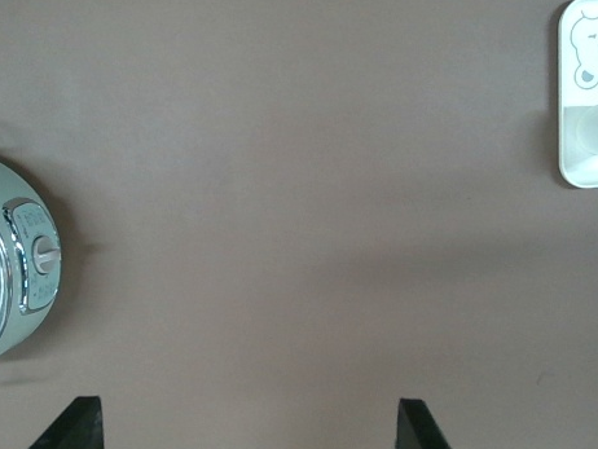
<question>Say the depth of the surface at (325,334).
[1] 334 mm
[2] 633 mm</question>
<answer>2</answer>
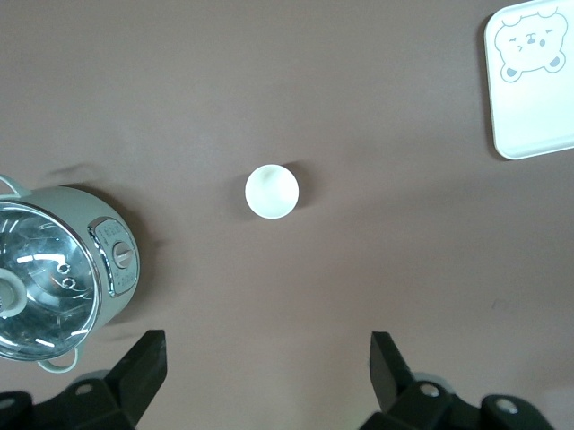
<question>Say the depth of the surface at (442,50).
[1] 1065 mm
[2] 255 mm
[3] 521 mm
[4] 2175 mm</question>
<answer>3</answer>
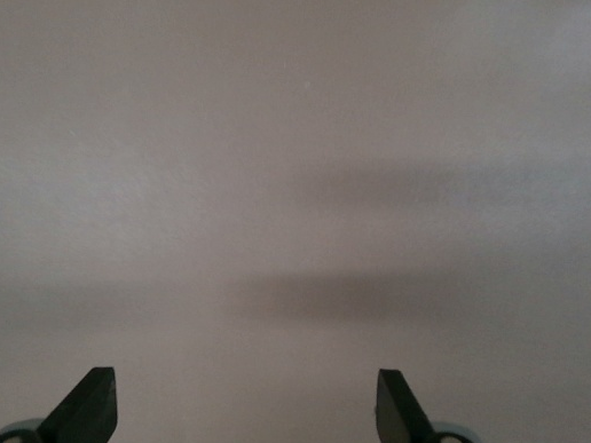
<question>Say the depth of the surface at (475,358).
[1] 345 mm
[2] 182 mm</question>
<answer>1</answer>
